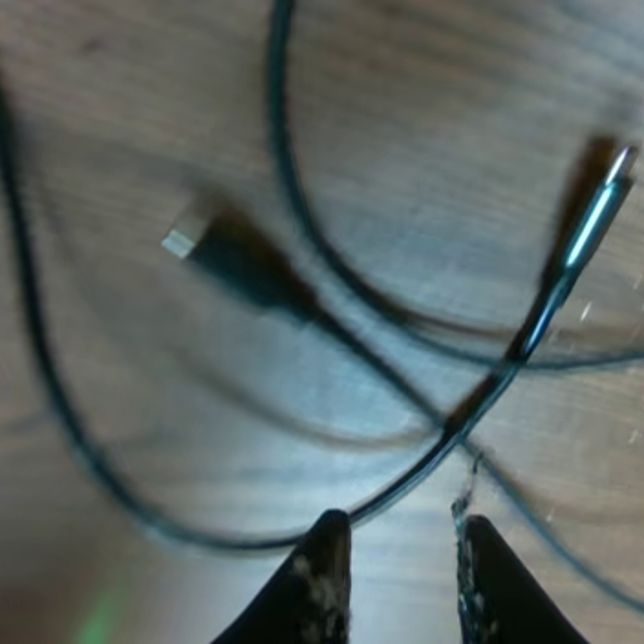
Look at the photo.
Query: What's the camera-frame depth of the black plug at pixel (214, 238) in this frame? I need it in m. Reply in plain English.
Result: In this image, the depth of the black plug at pixel (214, 238) is roughly 0.142 m.
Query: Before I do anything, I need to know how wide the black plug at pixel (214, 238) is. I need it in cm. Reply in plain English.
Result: The estimated width of the black plug at pixel (214, 238) is 1.6 cm.
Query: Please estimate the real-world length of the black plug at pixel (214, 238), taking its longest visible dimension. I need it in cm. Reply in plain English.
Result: In the real world, the longest dimension of the black plug at pixel (214, 238) is about 4.1 cm.
